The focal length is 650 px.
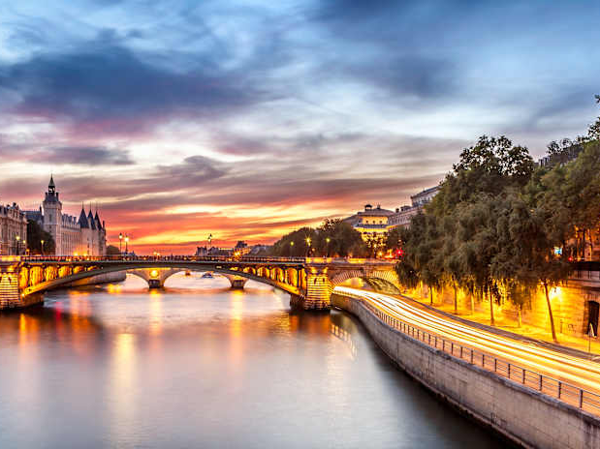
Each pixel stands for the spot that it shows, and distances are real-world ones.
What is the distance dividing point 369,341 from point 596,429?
1491 inches

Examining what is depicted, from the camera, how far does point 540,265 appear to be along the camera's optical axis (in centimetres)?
3868

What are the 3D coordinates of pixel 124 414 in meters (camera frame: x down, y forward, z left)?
(9.79, 33.30, 9.02)

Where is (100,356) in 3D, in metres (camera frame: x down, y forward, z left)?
(10.39, 50.84, 15.69)

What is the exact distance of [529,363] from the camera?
28552 mm

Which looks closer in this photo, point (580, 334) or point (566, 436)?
point (566, 436)

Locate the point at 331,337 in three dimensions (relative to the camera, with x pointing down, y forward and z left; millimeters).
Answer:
(10488, 60616, -2962)

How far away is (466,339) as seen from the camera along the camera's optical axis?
3748 cm

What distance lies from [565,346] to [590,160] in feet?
43.9

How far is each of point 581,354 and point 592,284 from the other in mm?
8064

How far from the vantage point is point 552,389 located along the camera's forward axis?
75.0 feet

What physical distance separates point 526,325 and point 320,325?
27.6m

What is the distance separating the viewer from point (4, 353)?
50972 millimetres

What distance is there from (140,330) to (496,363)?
4748cm

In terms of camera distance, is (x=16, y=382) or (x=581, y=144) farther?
(x=581, y=144)

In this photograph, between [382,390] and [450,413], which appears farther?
[382,390]

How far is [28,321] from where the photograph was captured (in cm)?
7262

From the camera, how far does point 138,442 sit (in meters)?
28.8

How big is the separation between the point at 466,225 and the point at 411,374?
13575mm

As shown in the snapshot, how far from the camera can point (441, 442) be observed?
90.4 ft

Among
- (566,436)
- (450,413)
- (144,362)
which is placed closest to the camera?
(566,436)

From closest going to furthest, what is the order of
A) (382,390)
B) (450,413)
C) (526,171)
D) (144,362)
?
(450,413) → (382,390) → (144,362) → (526,171)

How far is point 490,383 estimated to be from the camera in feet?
85.7
